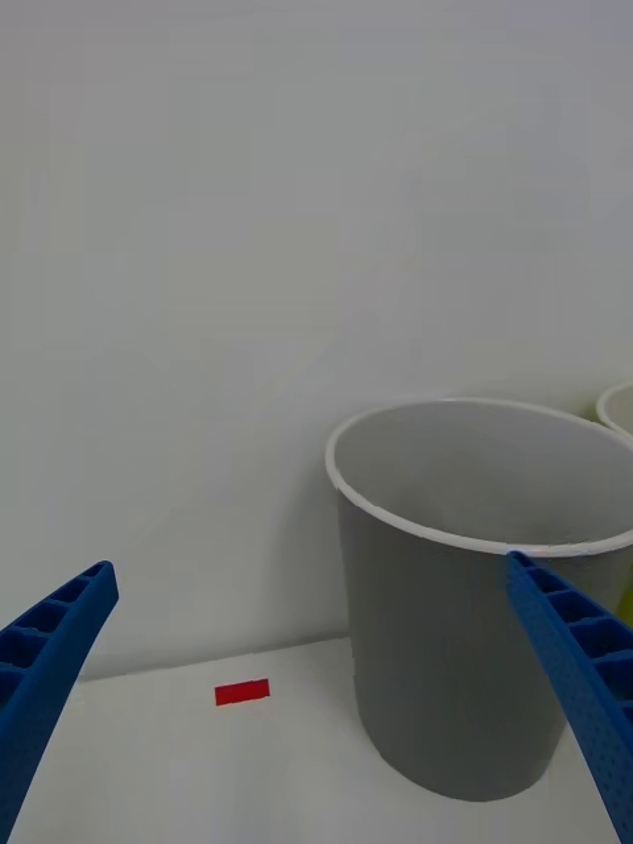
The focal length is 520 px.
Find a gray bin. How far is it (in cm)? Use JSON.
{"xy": [462, 648], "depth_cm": 28.9}
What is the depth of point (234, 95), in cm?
32.7
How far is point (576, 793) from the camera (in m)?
0.359
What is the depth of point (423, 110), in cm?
35.3
